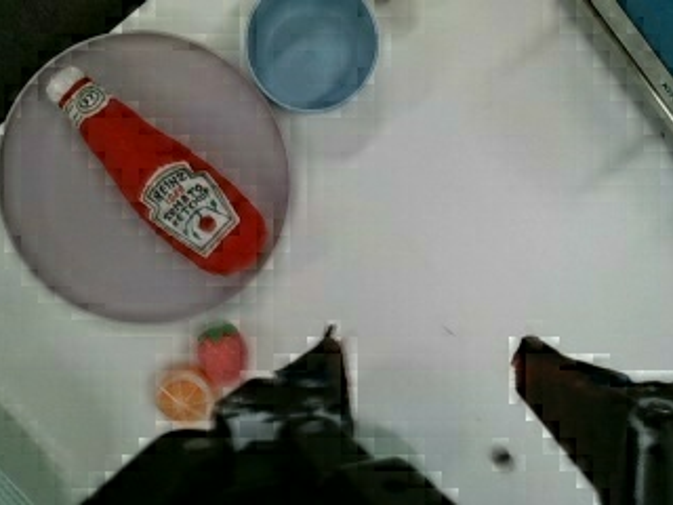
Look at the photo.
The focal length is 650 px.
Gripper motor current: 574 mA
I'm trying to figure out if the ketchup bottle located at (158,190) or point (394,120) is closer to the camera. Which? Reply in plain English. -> Should be the ketchup bottle located at (158,190).
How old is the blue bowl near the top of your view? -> I can't tell the bowl's age from a photo.
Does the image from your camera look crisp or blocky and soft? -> Blocky and soft
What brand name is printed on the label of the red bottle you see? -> Heinz
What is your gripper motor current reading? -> 574 mA
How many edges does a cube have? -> 12 edges
